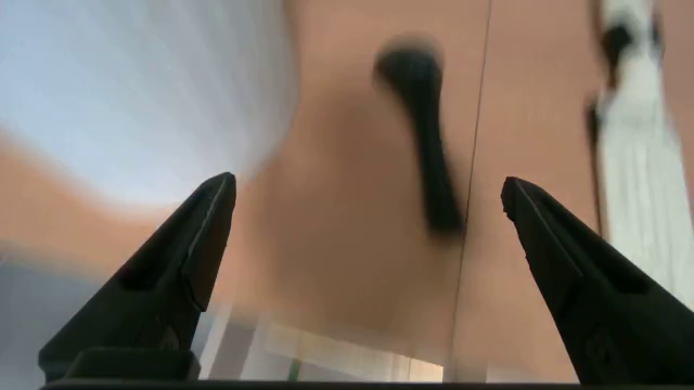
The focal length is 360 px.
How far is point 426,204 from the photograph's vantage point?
0.611 feet

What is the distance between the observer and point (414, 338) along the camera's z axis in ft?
0.521

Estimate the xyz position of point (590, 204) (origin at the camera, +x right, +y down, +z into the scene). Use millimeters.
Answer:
(129, 6, 187)

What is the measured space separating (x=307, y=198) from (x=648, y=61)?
22.8 centimetres

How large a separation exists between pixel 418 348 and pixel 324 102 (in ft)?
0.479

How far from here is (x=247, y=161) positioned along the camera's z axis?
7.54 inches

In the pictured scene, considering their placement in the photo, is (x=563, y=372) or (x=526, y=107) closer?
(x=563, y=372)

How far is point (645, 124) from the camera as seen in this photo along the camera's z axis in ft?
0.650

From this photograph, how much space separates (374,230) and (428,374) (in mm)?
69

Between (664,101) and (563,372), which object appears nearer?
(563,372)

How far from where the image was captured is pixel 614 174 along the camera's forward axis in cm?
18.4

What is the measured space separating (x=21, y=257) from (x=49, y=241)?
1.4 centimetres

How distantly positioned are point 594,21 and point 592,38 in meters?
0.019

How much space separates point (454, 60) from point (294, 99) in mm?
112

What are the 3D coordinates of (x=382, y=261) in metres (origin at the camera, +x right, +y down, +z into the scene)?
(0.017, 0.033, 0.174)

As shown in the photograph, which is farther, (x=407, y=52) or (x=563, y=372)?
(x=407, y=52)

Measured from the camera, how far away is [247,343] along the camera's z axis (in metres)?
0.159

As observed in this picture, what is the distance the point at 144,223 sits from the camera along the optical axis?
0.181 m

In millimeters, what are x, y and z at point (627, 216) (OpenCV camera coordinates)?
(138, 11, 174)

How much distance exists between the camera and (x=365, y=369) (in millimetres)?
154

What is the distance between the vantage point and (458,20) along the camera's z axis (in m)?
0.259
